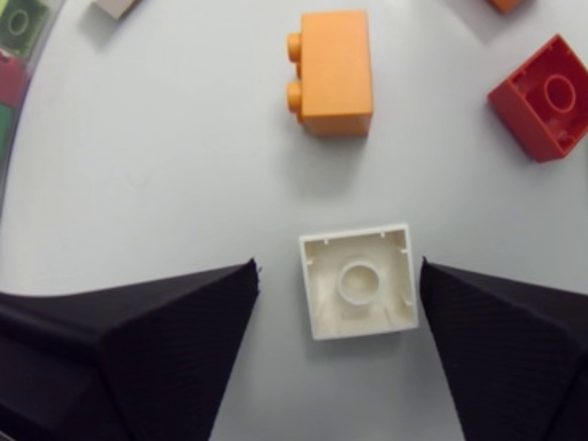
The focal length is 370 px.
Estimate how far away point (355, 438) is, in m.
0.119
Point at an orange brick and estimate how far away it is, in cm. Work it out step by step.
Location: (329, 49)
Endpoints: (297, 73), (369, 73)
Span in pixels = 369 - 297 = 72 px
True span: about 2.0 cm
Depth = focal length * true span / span in pixels = 370 * 2.0 / 72 = 10.3 cm
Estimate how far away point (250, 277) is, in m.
0.106
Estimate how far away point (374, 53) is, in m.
0.128
